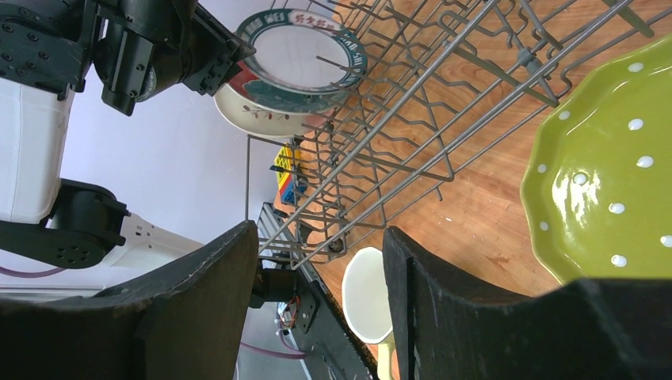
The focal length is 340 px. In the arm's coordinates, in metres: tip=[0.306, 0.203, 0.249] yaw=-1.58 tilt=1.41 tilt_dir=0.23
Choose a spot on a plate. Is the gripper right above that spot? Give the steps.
Plate: pixel (596, 189)
Going straight down, the gripper lands at: (548, 269)
Offset right in the image ≈ 0.041 m
Offset up in the image ≈ 0.050 m
Image right, in the arm's axes = (cos(yaw), sin(yaw)) = (cos(-1.58), sin(-1.58)) = (-0.009, -1.000)
Image up, in the arm's axes = (-sin(yaw), cos(yaw)) = (1.000, -0.009)
Move = offset right · image right + offset up · image up = 0.041 · (-0.009, -1.000) + 0.050 · (1.000, -0.009) = (0.050, -0.041) m
Goal = tip + move = (0.306, 0.203) + (0.050, -0.041) = (0.356, 0.162) m
Distance to move = √(0.050² + (-0.041)²) = 0.065 m
Lined up (within 0.02 m)? 0.065 ≥ 0.02, so no
